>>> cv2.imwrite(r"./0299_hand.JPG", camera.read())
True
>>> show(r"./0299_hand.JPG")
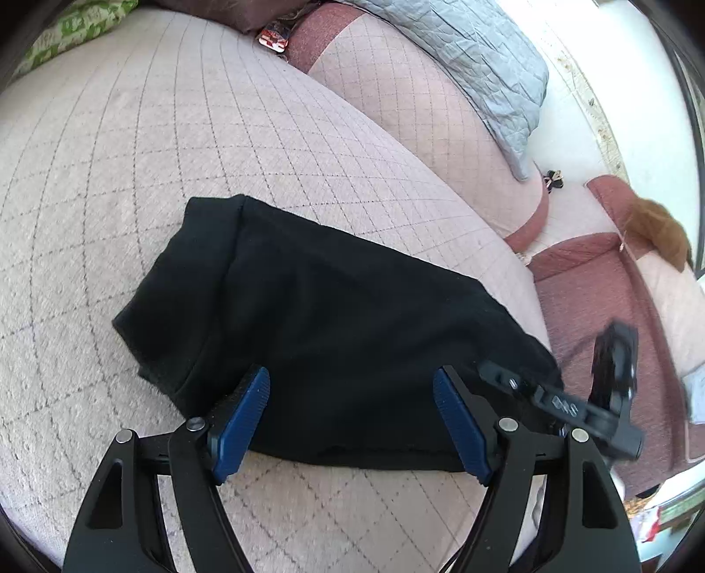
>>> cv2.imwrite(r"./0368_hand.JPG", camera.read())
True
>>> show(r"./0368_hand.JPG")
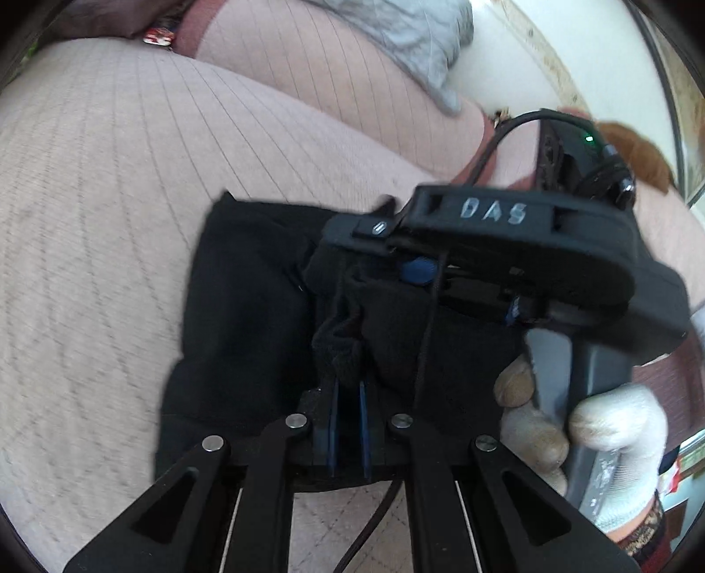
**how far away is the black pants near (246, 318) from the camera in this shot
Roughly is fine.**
14 centimeters

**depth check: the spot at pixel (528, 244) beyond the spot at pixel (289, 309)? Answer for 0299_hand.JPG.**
Yes

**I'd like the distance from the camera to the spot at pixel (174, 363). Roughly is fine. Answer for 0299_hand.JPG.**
9 centimeters

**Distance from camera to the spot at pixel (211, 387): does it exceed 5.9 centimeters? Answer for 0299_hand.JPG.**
Yes

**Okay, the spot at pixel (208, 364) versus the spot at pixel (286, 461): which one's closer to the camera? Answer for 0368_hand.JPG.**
The spot at pixel (286, 461)

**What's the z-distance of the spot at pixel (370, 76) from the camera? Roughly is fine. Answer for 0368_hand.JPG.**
38 centimeters

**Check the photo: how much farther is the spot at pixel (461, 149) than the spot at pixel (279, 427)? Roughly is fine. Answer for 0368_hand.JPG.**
42 centimeters

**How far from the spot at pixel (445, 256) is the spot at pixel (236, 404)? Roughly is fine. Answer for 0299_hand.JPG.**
30 centimeters

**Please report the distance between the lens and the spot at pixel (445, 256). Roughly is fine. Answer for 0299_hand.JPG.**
32 centimeters

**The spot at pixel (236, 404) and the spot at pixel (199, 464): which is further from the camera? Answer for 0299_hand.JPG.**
The spot at pixel (236, 404)

